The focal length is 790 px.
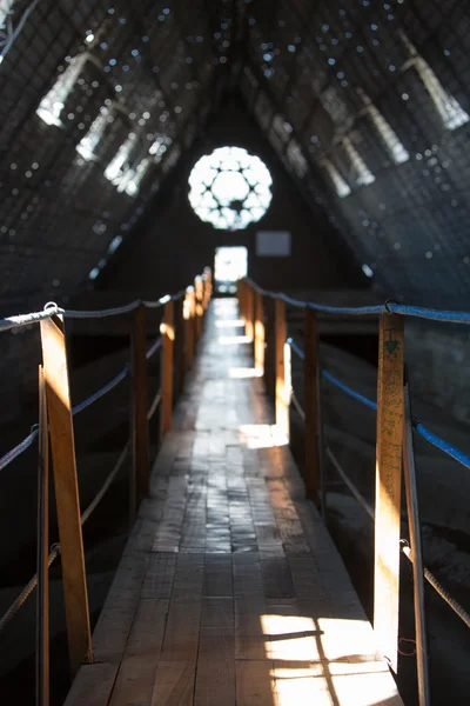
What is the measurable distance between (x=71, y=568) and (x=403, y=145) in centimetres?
1102

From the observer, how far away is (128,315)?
55.4ft

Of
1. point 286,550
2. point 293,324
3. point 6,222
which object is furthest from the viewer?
point 293,324

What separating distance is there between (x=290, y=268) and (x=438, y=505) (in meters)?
16.3

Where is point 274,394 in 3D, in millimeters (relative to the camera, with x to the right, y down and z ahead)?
(384, 407, 7664)

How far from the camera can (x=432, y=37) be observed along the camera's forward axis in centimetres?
910

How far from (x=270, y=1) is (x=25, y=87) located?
6.64 meters

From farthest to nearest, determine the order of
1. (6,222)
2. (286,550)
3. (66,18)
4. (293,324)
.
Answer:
(293,324) > (6,222) > (66,18) > (286,550)

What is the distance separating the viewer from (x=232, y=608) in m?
3.05

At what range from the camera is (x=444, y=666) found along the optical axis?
4273 mm

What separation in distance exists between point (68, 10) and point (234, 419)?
496cm

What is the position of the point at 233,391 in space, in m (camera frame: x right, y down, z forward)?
(-0.02, 0.41, 8.37)

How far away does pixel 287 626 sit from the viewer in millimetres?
2891

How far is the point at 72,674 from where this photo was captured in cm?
262

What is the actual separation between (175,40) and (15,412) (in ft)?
23.5

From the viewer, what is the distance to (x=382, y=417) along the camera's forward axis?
2.58m

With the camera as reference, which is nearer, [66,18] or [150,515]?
[150,515]

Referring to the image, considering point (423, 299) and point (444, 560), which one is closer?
point (444, 560)

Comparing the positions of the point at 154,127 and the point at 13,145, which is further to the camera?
the point at 154,127

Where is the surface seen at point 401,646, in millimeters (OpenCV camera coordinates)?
(895, 1578, 4227)

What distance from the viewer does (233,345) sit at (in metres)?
12.7

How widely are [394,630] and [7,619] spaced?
1293 millimetres

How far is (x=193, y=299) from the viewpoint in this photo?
11.4 metres
